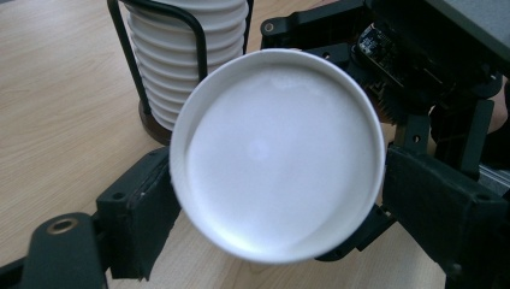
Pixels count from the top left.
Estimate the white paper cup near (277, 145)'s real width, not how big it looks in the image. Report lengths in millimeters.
62 mm.
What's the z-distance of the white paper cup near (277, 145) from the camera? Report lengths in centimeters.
8.0 cm.
